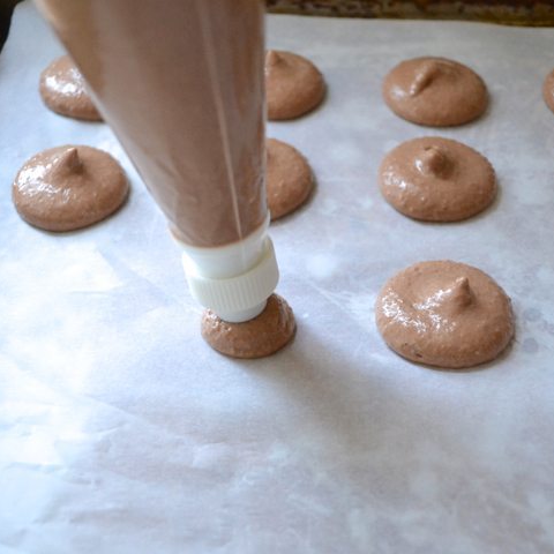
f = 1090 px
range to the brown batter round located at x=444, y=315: 30.0 cm
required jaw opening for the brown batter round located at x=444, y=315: 3.8 cm
